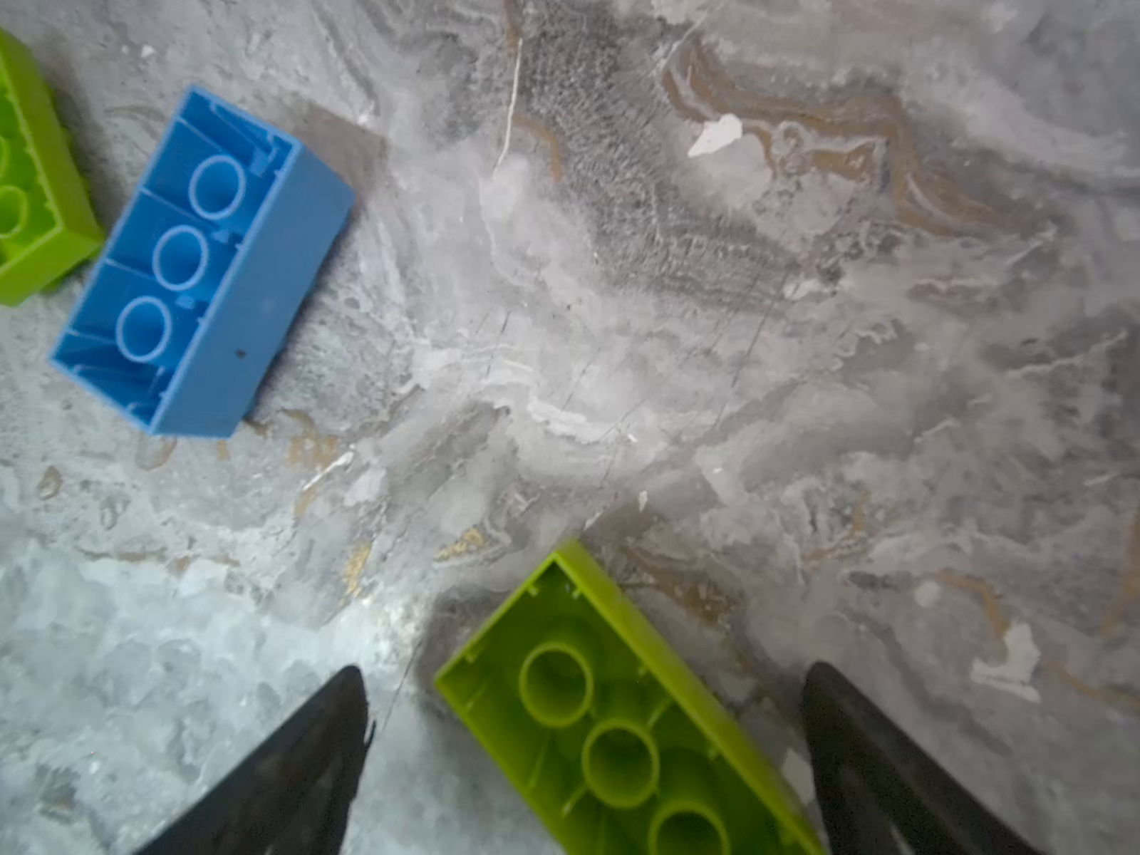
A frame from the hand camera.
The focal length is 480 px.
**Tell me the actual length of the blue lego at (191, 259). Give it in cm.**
Roughly 6.5 centimeters.

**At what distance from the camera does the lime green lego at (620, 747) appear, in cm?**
About 8.8 centimeters from the camera.

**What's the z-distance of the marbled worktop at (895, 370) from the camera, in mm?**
About 102 millimeters.

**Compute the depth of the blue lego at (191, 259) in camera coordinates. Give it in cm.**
It's 10.7 centimeters away.

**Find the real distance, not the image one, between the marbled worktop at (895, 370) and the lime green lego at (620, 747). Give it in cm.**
It's about 9.0 centimeters.

